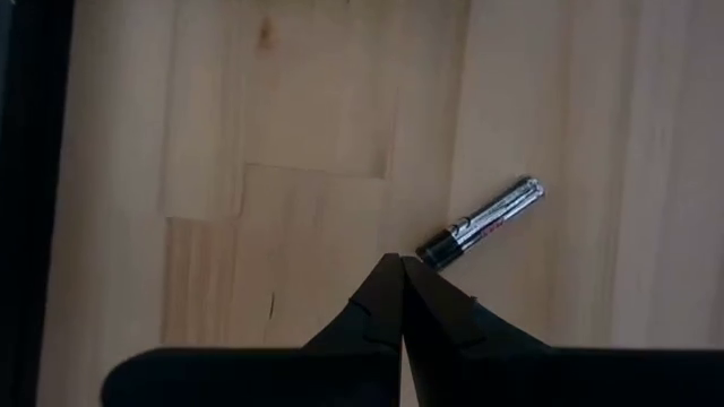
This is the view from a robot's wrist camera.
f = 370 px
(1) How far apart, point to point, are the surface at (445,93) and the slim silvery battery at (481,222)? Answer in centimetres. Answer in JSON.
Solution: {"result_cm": 4}
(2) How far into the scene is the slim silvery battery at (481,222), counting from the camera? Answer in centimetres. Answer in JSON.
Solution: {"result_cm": 11}
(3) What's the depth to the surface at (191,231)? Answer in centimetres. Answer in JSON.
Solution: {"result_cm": 11}
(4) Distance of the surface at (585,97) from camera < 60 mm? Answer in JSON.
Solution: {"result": false}
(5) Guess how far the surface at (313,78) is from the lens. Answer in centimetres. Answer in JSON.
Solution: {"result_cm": 11}
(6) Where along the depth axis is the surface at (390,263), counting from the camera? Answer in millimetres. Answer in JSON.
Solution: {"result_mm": 99}
